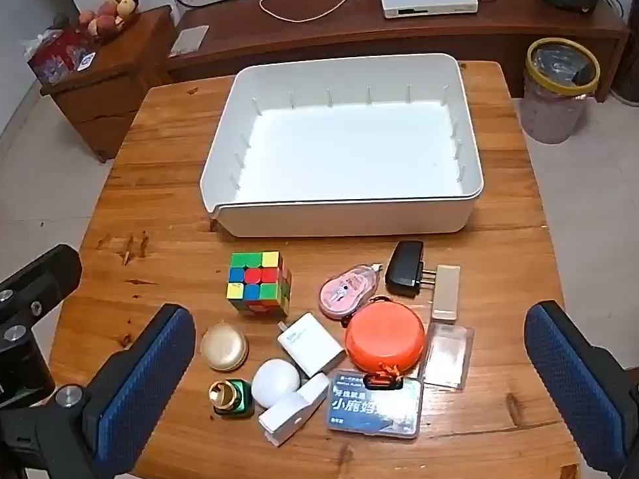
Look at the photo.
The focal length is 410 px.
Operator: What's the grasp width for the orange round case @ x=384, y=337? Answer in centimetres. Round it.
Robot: around 8 cm
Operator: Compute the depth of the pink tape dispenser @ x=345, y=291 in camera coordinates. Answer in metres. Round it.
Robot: around 0.42 m
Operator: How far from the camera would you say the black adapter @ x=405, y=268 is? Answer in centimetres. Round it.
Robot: around 42 cm
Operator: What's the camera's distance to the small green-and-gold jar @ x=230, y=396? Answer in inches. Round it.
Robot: around 14 in
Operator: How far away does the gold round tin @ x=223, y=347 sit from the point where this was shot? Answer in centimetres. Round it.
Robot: around 39 cm
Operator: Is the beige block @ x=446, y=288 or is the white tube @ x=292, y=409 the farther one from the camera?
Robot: the beige block
